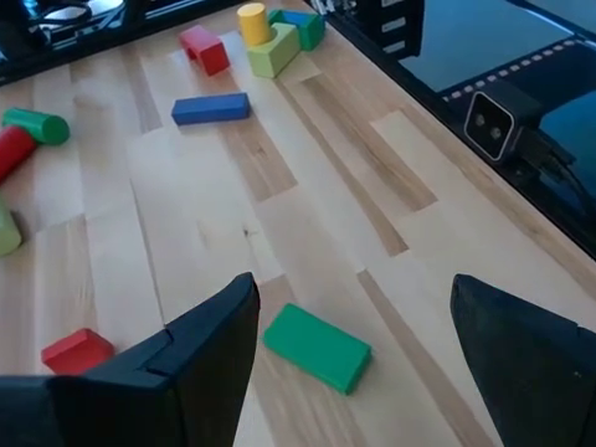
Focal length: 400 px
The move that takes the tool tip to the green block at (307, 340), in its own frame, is two centimetres to the left, nine centimetres down and eleven centimetres forward.
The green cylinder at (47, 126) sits forty centimetres from the camera.
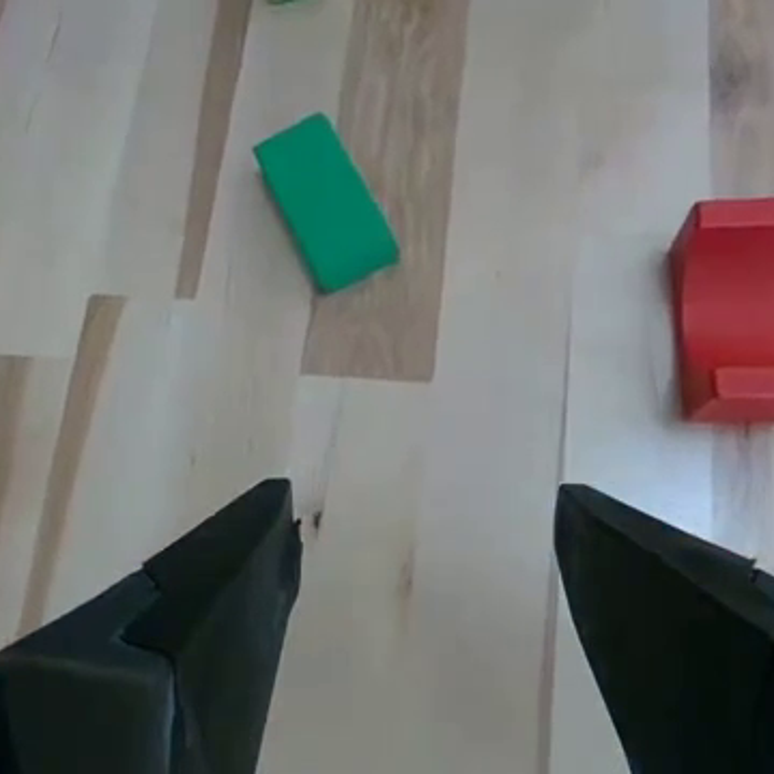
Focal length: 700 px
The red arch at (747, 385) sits nineteen centimetres from the camera.
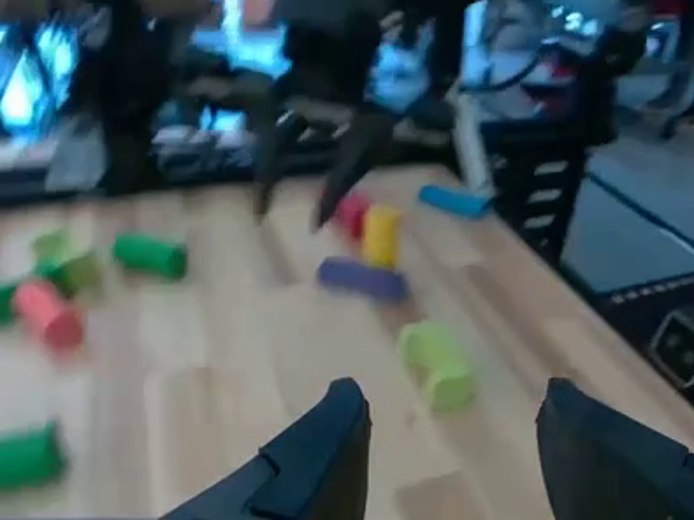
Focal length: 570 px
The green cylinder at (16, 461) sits thirty-two centimetres from the camera.
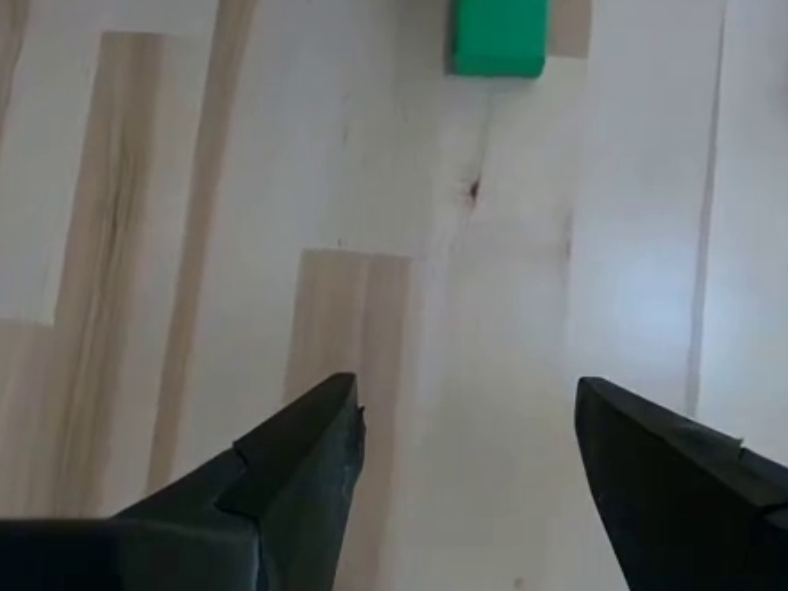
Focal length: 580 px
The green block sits eighteen centimetres from the camera.
